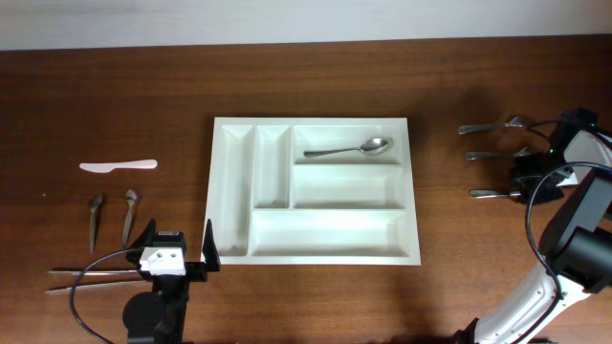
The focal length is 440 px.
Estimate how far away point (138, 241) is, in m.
0.713
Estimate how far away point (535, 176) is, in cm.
83.5
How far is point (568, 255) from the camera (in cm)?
53.5
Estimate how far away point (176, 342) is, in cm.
66.2
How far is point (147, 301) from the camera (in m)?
0.594
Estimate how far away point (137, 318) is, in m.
0.583
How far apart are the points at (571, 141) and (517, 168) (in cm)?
18.0
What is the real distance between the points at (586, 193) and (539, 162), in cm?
31.2
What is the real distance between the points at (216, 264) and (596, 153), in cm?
59.9
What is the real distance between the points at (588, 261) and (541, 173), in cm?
33.0
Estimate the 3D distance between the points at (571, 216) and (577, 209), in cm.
1.1
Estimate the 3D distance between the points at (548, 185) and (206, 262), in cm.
64.9
